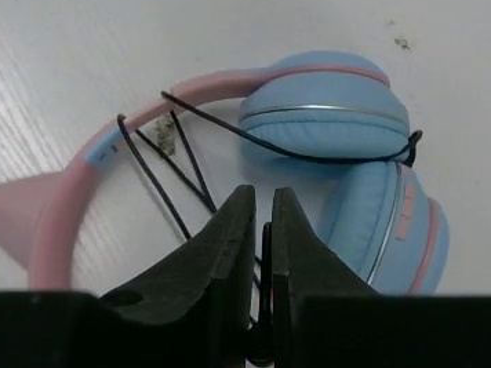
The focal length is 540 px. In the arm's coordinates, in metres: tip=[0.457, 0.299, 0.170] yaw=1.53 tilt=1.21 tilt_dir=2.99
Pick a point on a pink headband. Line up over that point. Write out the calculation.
Pink headband: pixel (32, 215)
Spot straight below the gripper: (191, 252)
Gap right in the picture ≈ -0.080 m
Gap up in the picture ≈ 0.015 m
Picture right, in the arm's axes = (cos(yaw), sin(yaw)) = (cos(1.53), sin(1.53)) = (0.041, 0.999)
Picture up, in the arm's axes = (-sin(yaw), cos(yaw)) = (-0.999, 0.041)
Move = gap right × picture right + gap up × picture up = -0.080 × (0.041, 0.999) + 0.015 × (-0.999, 0.041) = (-0.018, -0.079) m
Target = tip + move = (0.457, 0.299) + (-0.018, -0.079) = (0.439, 0.220) m
Distance to move = √((-0.018)² + (-0.079)²) = 0.081 m
Lined up to begin with (within 0.02 m)? 0.081 ≥ 0.02, so no
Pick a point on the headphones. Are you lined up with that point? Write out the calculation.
Headphones: pixel (320, 112)
Spot straight below the gripper: (191, 252)
Gap right in the picture ≈ 0.046 m
Gap up in the picture ≈ 0.058 m
Picture right, in the arm's axes = (cos(yaw), sin(yaw)) = (cos(1.53), sin(1.53)) = (0.041, 0.999)
Picture up, in the arm's axes = (-sin(yaw), cos(yaw)) = (-0.999, 0.041)
Move = gap right × picture right + gap up × picture up = 0.046 × (0.041, 0.999) + 0.058 × (-0.999, 0.041) = (-0.056, 0.048) m
Target = tip + move = (0.457, 0.299) + (-0.056, 0.048) = (0.401, 0.347) m
Distance to move = √((-0.056)² + 0.048²) = 0.074 m
Lined up (within 0.02 m)? 0.074 ≥ 0.02, so no
